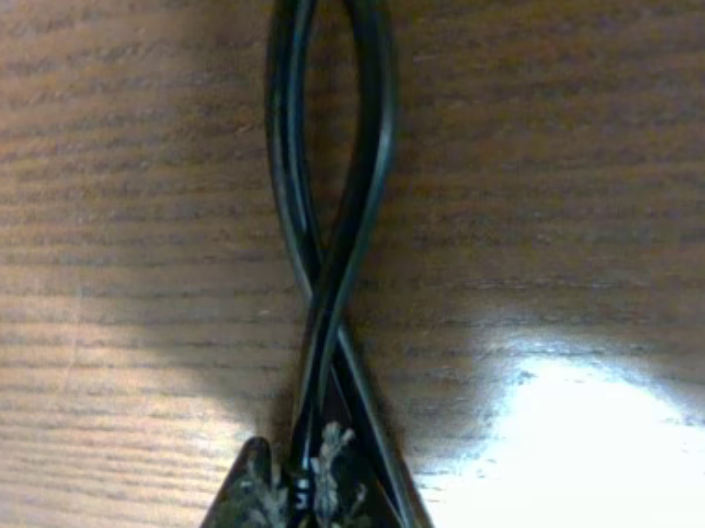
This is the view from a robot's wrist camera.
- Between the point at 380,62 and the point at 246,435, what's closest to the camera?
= point at 380,62
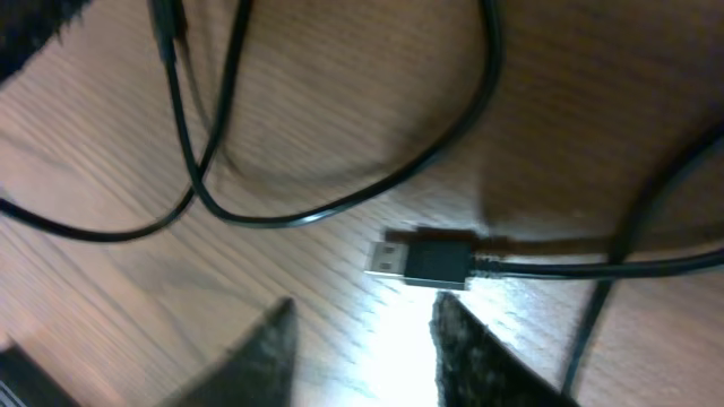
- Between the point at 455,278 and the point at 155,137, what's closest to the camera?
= point at 455,278
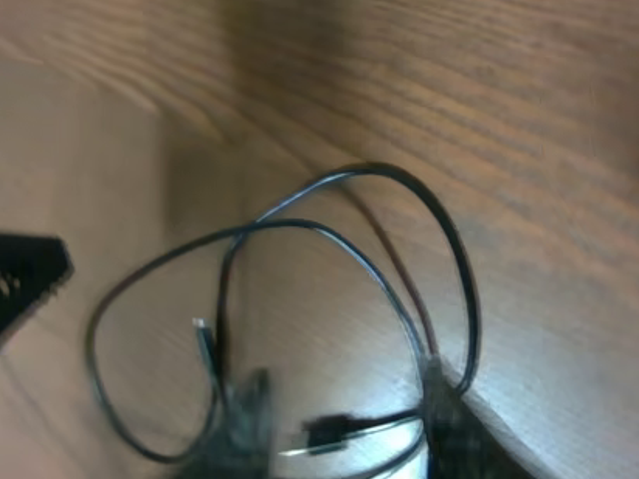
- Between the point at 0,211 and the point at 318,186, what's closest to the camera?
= point at 318,186
